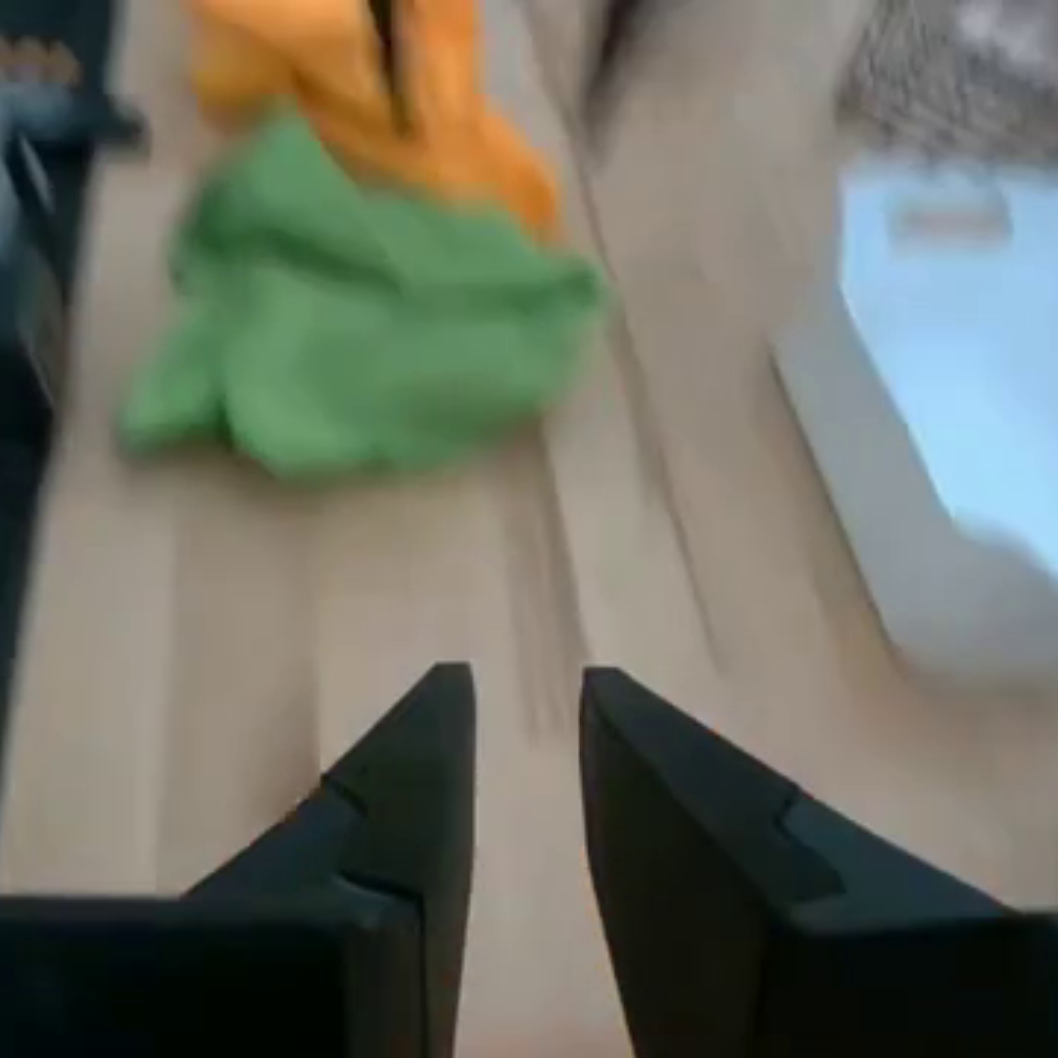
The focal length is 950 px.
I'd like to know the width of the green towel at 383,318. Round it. 15cm
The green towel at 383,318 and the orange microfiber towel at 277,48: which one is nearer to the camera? the green towel
